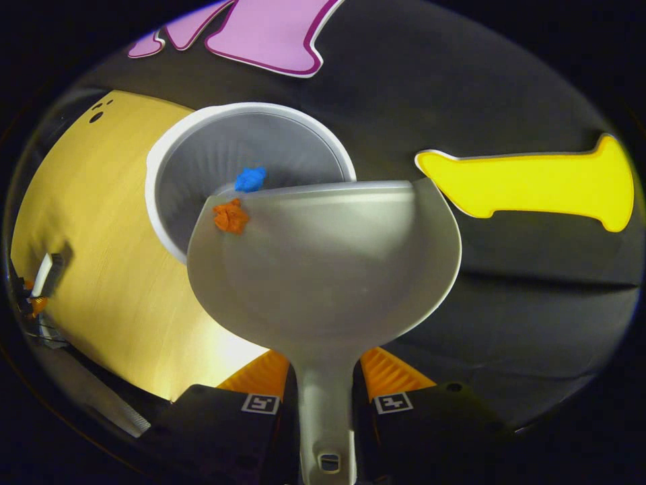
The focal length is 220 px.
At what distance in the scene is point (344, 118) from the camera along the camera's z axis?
0.718ft

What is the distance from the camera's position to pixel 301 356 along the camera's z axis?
10.9 cm

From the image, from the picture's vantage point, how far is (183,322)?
1.103 ft

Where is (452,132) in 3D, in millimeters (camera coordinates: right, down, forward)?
(127, -124, 158)

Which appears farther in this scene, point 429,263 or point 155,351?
point 155,351

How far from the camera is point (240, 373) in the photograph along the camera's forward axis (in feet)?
0.293

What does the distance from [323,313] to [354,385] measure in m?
0.078

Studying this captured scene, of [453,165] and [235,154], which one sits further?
[235,154]

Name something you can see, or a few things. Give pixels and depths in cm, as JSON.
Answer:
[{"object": "featherweight orange wad", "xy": [229, 216], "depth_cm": 18.4}, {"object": "bin", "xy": [194, 154], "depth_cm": 21.6}]

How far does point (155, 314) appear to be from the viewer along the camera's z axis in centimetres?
31.3

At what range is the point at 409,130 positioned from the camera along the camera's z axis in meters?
0.190

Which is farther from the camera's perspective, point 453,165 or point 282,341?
point 453,165

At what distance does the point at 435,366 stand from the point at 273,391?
2.148 feet

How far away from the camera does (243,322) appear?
0.136 metres

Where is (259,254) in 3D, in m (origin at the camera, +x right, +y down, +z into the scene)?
(-0.055, 0.011, 0.182)

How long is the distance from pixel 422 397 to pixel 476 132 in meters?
0.229

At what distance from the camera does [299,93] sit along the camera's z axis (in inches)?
7.73

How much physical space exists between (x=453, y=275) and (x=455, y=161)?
15.7 cm
